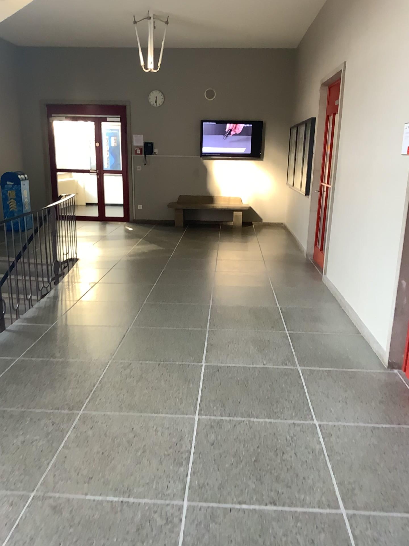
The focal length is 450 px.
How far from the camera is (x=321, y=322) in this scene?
13.7 ft

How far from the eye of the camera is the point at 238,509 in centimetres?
198

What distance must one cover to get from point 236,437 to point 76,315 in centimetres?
226

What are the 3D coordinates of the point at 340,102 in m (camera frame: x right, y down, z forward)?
(1.45, -1.81, 4.86)

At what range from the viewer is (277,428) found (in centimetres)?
256

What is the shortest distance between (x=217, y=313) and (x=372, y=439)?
210 centimetres

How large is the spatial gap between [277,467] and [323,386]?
90cm

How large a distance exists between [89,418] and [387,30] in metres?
3.58

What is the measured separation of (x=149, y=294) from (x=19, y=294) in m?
1.30

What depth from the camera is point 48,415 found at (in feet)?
8.66

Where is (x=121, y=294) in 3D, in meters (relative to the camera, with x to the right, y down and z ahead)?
(-0.89, 0.24, 4.82)

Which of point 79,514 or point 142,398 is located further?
point 142,398

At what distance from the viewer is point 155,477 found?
2.16m

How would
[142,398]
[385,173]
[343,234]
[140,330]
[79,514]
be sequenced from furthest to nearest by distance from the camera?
[343,234] > [140,330] > [385,173] > [142,398] > [79,514]

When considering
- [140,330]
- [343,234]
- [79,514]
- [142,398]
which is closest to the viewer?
[79,514]

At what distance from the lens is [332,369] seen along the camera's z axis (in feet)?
10.7

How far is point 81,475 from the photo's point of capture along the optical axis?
2170mm

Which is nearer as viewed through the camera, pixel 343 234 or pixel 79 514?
pixel 79 514

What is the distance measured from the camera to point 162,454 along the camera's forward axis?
91.7 inches

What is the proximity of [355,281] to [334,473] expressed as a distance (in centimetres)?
230

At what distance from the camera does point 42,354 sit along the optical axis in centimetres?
343

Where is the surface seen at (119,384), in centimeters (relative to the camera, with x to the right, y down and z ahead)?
(-57, 75, 301)
